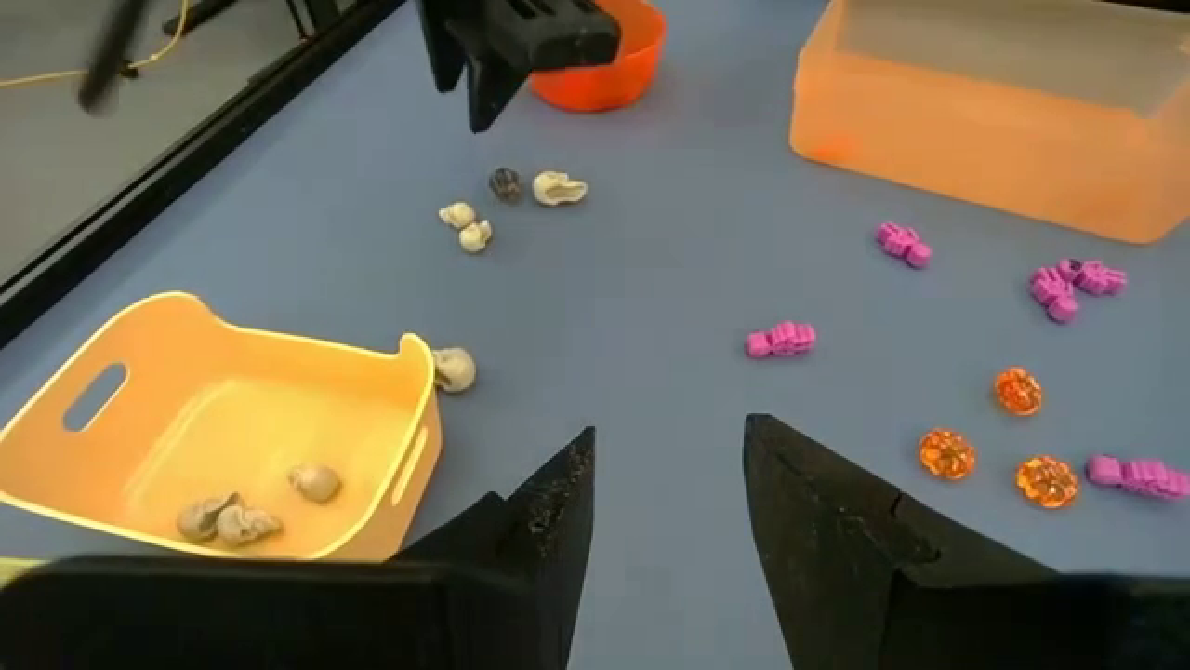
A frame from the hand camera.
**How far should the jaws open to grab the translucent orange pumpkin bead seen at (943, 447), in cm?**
2.5

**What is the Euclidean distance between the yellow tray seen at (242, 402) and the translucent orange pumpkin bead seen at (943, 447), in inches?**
13.5

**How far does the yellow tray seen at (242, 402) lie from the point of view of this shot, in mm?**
302

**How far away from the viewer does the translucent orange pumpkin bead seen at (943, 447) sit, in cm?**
28.0

